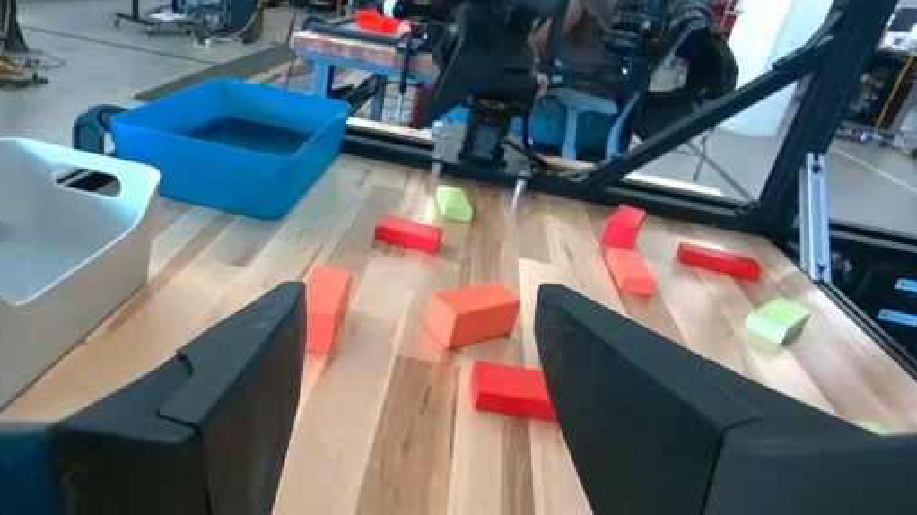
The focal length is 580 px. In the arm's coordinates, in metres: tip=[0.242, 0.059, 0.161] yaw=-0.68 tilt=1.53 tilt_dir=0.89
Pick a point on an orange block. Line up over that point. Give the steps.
Orange block: pixel (472, 313)
Going straight down, the gripper lands: below the picture
Offset right in the picture ≈ 0.073 m
Offset up in the picture ≈ 0.253 m
Picture right, in the arm's axes = (cos(yaw), sin(yaw)) = (cos(-0.68), sin(-0.68)) = (0.778, -0.629)
Picture up, in the arm's axes = (-sin(yaw), cos(yaw)) = (0.629, 0.778)
Move = offset right × picture right + offset up × picture up = 0.073 × (0.778, -0.629) + 0.253 × (0.629, 0.778) = (0.216, 0.151) m
New position = tip + move = (0.242, 0.059) + (0.216, 0.151) = (0.458, 0.210) m
Length of the move = √(0.216² + 0.151²) = 0.264 m
Already lined up (within 0.02 m)? 0.264 ≥ 0.02, so no
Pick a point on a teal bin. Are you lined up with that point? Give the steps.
Teal bin: pixel (234, 171)
Going straight down, the gripper lands: below the picture
Offset right in the picture ≈ -0.130 m
Offset up in the picture ≈ 0.411 m
Picture right, in the arm's axes = (cos(yaw), sin(yaw)) = (cos(-0.68), sin(-0.68)) = (0.778, -0.629)
Picture up, in the arm's axes = (-sin(yaw), cos(yaw)) = (0.629, 0.778)
Move = offset right × picture right + offset up × picture up = -0.130 × (0.778, -0.629) + 0.411 × (0.629, 0.778) = (0.157, 0.402) m
New position = tip + move = (0.242, 0.059) + (0.157, 0.402) = (0.399, 0.461) m
Length of the move = √(0.157² + 0.402²) = 0.432 m
Lined up (within 0.02 m)? 0.432 ≥ 0.02, so no
